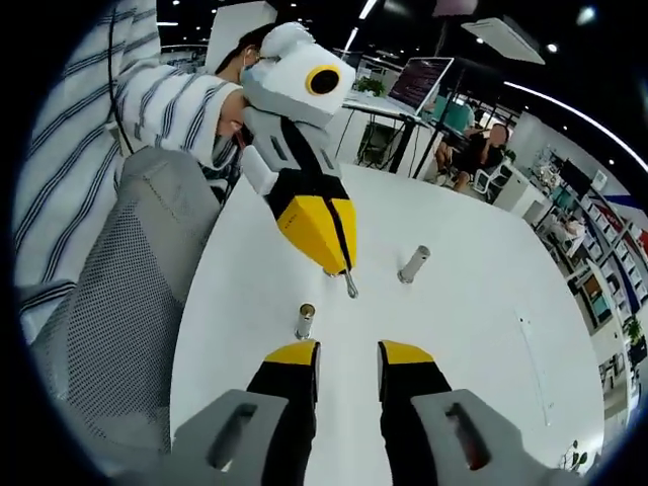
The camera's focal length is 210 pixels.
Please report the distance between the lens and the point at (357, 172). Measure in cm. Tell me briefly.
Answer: 53.7 cm.
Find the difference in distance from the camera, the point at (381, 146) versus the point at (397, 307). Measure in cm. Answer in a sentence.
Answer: The point at (381, 146) is 199.3 cm farther back.
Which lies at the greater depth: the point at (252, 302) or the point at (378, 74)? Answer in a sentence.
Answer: That would be the point at (378, 74).
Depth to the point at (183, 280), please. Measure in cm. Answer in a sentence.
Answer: I'd say 25.0 cm.
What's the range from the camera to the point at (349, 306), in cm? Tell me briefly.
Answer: Roughly 26.7 cm from the viewpoint.
